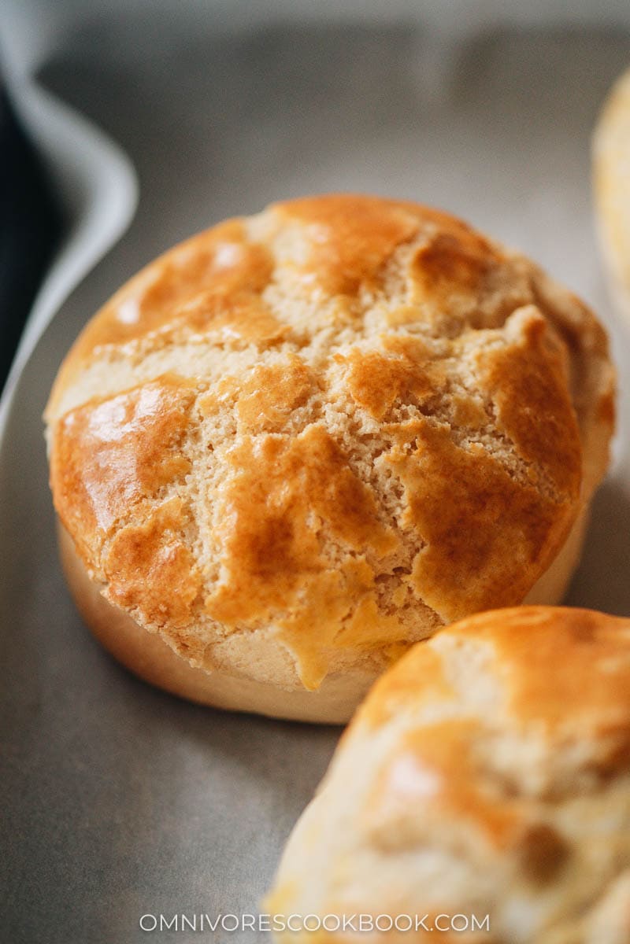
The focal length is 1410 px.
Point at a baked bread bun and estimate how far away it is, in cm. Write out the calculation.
Position in the image: (320, 450)
Opposite edges: (70, 568), (594, 318)
Apparent size = sqrt((594 - 70)^2 + (568 - 318)^2) = 581 px
True size: about 9.3 cm
Depth = focal length * true size / apparent size = 1410 * 9.3 / 581 = 22.6 cm
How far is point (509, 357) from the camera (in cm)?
23.4
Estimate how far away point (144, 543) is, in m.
0.22
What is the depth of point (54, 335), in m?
0.29
